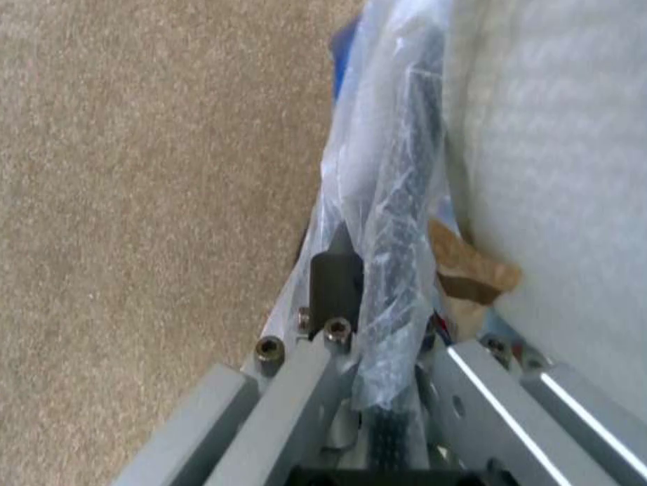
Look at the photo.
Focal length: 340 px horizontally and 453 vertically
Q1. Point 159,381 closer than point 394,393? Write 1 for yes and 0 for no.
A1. 0

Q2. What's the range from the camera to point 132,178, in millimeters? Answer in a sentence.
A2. That's 329mm.

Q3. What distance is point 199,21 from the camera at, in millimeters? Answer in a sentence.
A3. The depth is 345mm.

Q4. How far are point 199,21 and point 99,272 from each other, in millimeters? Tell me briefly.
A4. Around 215mm.

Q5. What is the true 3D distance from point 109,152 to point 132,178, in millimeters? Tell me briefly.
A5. Roughly 28mm in a straight line.

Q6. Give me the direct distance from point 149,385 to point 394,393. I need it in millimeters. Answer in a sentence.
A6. It's about 328mm.

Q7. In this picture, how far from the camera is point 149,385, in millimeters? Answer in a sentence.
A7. I'd say 344mm.

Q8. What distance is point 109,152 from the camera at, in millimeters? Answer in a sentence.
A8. Its depth is about 326mm.

